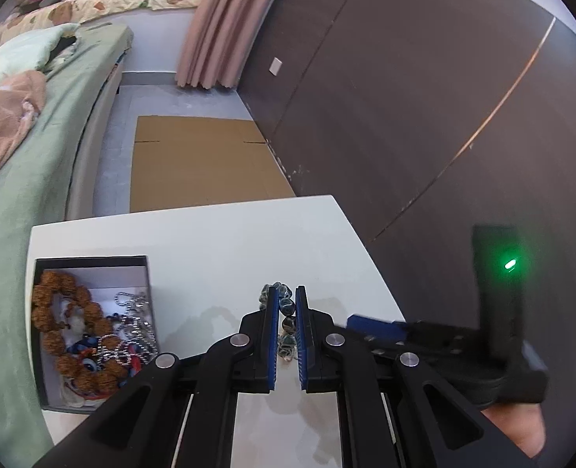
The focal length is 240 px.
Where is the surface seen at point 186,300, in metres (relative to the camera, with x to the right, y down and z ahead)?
(-0.096, 0.064, 0.209)

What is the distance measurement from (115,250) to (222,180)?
775mm

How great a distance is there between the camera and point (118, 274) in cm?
16.1

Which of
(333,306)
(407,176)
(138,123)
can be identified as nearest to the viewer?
(333,306)

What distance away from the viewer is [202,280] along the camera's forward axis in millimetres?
228

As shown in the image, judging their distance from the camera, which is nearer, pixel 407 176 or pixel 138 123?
pixel 407 176

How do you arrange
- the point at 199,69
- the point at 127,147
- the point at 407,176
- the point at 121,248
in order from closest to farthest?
the point at 121,248, the point at 407,176, the point at 127,147, the point at 199,69

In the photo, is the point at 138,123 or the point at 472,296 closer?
the point at 472,296

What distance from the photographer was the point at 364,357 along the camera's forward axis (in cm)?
6.5

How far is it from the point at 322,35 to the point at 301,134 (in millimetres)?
476

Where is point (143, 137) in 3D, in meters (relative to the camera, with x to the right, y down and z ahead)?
(-0.656, -0.440, 0.891)

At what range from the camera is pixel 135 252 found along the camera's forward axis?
0.21 meters

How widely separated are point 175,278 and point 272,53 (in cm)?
135.3

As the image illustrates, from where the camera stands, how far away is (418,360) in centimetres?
6.1

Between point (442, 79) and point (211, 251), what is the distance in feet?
2.29

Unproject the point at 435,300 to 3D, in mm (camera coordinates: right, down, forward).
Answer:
(419, 189, 575)

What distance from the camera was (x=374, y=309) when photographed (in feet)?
0.95

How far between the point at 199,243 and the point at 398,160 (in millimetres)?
611

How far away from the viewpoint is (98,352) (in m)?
0.12

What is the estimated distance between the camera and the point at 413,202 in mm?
616

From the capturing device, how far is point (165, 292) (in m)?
0.20

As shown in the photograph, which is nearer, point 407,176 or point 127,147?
point 407,176

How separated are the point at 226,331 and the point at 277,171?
0.97 meters
